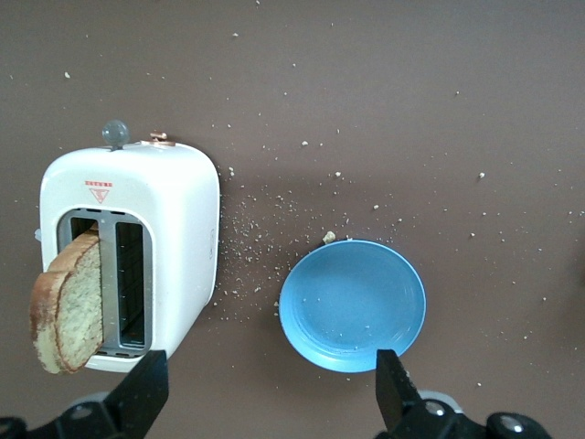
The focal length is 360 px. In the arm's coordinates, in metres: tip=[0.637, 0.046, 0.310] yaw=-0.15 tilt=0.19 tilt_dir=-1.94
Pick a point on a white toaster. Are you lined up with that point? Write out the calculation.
White toaster: pixel (175, 230)
Going straight down, the gripper lands at: (297, 205)
Offset right in the picture ≈ -0.106 m
Offset up in the picture ≈ 0.013 m (as if seen from straight overhead; perspective puts the point's pixel below the landing spot)
Picture right, in the arm's axes = (cos(yaw), sin(yaw)) = (cos(-0.15), sin(-0.15)) = (0.989, -0.149)
Picture up, in the arm's axes = (-sin(yaw), cos(yaw)) = (0.149, 0.989)
Move = offset right × picture right + offset up × picture up = -0.106 × (0.989, -0.149) + 0.013 × (0.149, 0.989) = (-0.103, 0.029) m
Goal = tip + move = (0.637, 0.046) + (-0.103, 0.029) = (0.534, 0.075) m
Length of the move = √((-0.103)² + 0.029²) = 0.107 m
Lined up (within 0.02 m)? 0.107 ≥ 0.02, so no
